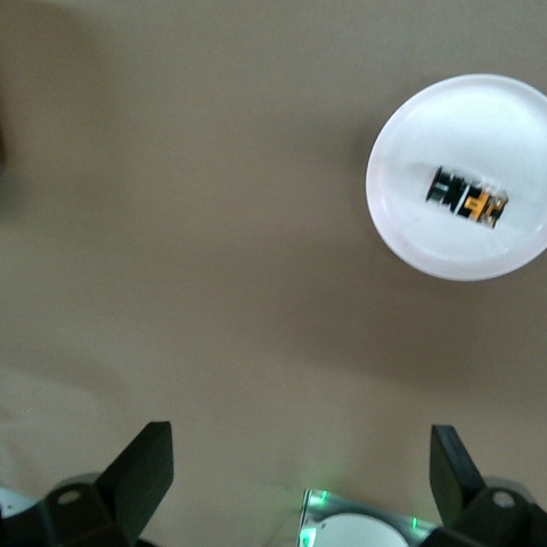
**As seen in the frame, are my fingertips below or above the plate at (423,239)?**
Below.

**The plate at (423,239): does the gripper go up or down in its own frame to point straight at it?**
Up.

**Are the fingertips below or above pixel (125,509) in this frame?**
Above.

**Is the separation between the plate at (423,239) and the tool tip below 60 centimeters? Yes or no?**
Yes.

